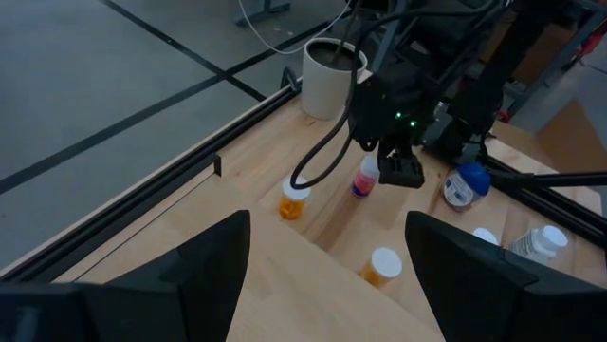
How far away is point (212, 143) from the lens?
0.577 m

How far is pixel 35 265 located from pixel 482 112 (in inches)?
29.53

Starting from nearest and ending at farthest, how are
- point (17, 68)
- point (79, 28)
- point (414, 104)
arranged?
point (414, 104), point (17, 68), point (79, 28)

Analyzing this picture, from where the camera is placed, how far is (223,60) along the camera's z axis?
2.295 metres

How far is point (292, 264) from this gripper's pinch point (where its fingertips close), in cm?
21.7

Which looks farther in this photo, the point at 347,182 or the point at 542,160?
the point at 542,160

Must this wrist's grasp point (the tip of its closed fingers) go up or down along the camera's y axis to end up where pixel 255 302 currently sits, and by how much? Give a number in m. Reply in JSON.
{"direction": "down", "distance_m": 0.099}

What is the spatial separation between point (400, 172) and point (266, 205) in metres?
0.233

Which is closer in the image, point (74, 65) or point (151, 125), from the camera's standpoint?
point (151, 125)

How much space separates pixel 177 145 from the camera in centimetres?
165.3

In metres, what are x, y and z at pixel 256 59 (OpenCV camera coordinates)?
(-0.384, -0.897, 2.406)

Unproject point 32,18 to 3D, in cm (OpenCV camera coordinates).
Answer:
(-189.8, -107.9, 212.0)

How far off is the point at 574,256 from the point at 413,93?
0.542 m

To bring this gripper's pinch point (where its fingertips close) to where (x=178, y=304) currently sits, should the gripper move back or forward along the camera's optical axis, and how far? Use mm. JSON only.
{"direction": "back", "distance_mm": 54}

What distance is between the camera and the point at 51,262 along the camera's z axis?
39.3cm

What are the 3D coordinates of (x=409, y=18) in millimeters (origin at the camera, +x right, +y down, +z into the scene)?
(124, -185, 363)

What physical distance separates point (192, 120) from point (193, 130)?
0.293ft

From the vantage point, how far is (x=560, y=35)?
6.445 feet

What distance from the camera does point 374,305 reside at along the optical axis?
30.2 centimetres

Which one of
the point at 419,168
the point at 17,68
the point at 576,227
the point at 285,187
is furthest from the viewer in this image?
the point at 17,68

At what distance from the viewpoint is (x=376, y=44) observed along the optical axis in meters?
2.867

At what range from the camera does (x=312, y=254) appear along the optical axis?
1.067 ft

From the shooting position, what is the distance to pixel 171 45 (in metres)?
2.273

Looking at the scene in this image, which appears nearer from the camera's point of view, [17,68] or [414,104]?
[414,104]

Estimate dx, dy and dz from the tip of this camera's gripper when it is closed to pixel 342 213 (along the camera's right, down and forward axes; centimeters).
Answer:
(5.7, 5.1, 44.2)

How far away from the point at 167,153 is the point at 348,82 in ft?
4.173

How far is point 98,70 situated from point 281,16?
1.734 metres
